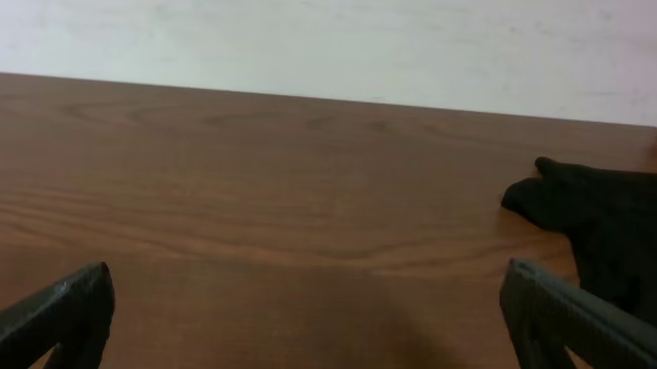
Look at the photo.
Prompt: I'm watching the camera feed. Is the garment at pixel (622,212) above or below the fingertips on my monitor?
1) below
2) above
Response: 2)

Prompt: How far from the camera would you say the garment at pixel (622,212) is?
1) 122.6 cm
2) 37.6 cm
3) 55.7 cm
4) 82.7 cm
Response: 2)

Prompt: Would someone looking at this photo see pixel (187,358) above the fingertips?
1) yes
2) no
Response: 2)

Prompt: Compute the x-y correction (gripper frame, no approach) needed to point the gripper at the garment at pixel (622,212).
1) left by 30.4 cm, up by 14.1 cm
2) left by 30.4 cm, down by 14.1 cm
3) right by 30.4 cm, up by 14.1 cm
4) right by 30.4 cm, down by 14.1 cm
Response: 4)

